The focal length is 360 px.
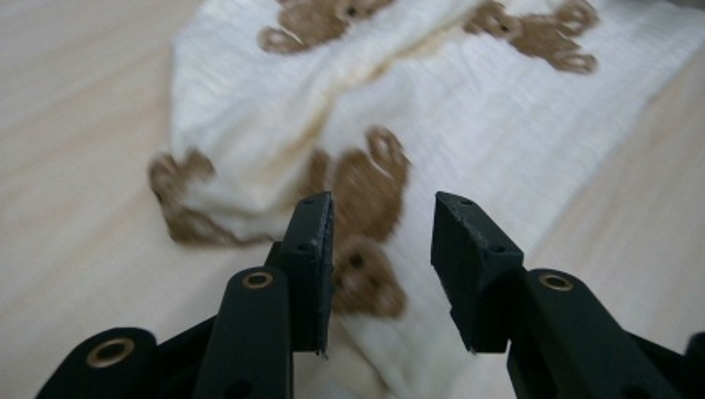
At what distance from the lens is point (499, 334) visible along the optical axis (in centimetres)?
7.6

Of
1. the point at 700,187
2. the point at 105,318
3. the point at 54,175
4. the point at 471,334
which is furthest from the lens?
the point at 700,187

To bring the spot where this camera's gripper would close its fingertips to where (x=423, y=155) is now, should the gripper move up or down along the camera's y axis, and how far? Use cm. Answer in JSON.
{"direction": "up", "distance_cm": 2.8}

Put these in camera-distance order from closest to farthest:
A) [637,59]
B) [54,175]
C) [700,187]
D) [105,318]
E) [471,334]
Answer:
[471,334] < [105,318] < [54,175] < [700,187] < [637,59]

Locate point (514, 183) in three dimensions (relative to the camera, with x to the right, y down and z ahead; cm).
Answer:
(7.5, -0.8, 16.7)

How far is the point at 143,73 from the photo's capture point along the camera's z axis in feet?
0.586

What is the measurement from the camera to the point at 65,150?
15.7cm

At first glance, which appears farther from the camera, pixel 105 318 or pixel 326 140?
pixel 326 140

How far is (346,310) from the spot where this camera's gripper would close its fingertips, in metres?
0.043

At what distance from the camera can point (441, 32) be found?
0.685 ft

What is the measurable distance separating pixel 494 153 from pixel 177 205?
146 mm

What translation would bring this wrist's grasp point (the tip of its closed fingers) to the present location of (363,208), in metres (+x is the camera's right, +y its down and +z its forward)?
(-0.005, -0.004, 0.042)

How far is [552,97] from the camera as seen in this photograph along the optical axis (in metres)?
0.193

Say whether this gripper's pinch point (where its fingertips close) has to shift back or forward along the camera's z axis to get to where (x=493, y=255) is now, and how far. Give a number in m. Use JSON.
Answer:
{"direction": "back", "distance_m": 0.041}

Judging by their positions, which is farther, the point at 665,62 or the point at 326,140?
the point at 665,62

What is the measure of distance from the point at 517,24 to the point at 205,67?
183 millimetres

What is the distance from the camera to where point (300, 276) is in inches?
2.90

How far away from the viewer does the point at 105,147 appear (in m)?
0.159

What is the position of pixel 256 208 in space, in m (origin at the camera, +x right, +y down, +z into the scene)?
(-0.040, 0.004, 0.152)

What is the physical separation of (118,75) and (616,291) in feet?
0.813

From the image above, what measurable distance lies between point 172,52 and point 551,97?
20.2cm

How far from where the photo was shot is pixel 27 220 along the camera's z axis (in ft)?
0.467

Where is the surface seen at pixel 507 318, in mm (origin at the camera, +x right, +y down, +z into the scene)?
(32, 25, 75)

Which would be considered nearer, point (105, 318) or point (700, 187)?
point (105, 318)

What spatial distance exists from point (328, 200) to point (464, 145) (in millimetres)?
101

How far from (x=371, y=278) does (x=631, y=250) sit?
11.6cm

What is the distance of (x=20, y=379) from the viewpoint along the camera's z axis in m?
0.120
